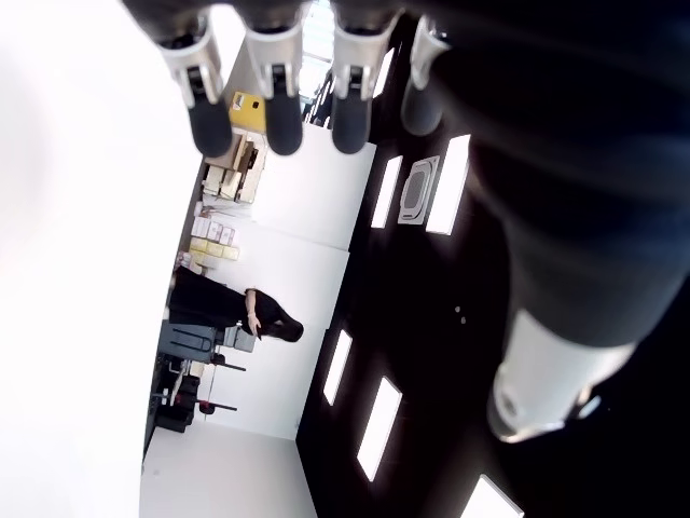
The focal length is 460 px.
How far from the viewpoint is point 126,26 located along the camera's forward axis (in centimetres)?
16.2

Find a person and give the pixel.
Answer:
(232, 313)
